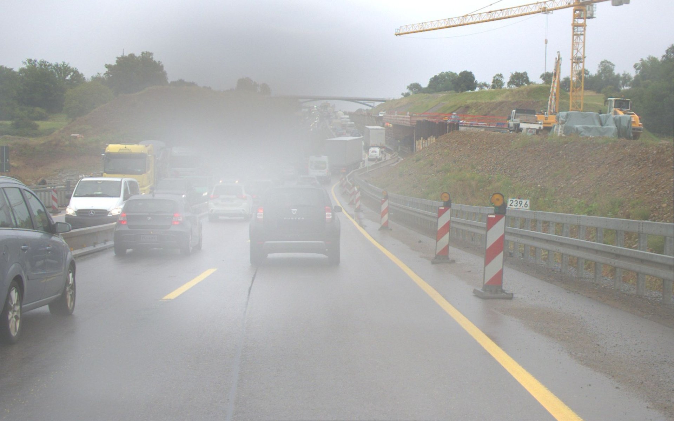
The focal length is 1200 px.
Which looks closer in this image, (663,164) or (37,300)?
(37,300)

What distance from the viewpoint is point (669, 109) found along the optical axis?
16585 millimetres

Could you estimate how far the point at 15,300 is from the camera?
10460 millimetres

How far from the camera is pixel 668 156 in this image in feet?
157

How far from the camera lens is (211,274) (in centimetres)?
2107

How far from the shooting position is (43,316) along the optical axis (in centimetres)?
1039

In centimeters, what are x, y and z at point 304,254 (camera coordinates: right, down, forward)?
(-58, 92, 2321)

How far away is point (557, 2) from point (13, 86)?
29.4 ft

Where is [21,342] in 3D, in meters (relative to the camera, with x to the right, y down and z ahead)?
(-2.72, 1.18, 10.41)

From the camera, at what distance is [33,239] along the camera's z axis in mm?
10573

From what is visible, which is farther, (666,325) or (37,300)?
(666,325)

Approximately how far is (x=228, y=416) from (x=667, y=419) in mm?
2995

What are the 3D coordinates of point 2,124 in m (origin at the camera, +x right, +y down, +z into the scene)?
(-2.86, -0.70, 10.36)

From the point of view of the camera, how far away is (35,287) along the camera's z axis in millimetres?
11112

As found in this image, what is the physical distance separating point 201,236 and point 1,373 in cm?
1619

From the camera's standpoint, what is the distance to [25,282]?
37.2 feet

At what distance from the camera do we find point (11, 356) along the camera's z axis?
34.2 feet

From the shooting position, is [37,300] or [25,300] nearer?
[37,300]

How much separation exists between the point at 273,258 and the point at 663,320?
9635 millimetres

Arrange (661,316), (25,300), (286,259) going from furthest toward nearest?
(286,259), (661,316), (25,300)

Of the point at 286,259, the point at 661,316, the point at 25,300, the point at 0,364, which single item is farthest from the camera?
the point at 286,259

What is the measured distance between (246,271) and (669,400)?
47.4 ft

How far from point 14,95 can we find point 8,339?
2.23 m
